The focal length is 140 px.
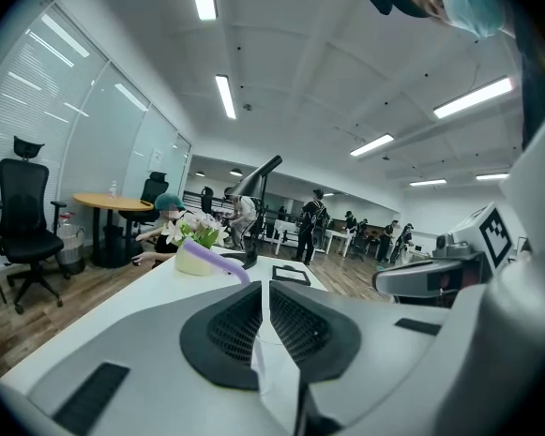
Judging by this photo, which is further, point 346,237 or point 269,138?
point 346,237

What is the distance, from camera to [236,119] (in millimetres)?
3637

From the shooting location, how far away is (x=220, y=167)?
454.7 centimetres

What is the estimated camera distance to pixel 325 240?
15.682 ft

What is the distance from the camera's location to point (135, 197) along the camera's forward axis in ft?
6.23

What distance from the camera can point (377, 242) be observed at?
461.2 centimetres

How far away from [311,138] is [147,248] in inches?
191.28

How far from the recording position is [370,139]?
10.784 feet

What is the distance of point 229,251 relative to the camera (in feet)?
2.23

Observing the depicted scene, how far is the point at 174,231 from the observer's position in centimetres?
36.7

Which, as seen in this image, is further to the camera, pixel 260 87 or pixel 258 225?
pixel 260 87

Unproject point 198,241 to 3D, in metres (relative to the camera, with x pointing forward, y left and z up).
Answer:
(0.413, 0.233, -0.076)

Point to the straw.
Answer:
(212, 259)

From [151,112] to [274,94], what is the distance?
266.9 cm

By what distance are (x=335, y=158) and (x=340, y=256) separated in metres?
3.18

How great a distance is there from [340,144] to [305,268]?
467.1 cm

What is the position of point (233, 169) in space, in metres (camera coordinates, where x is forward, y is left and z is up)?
(4.579, 1.341, 1.673)
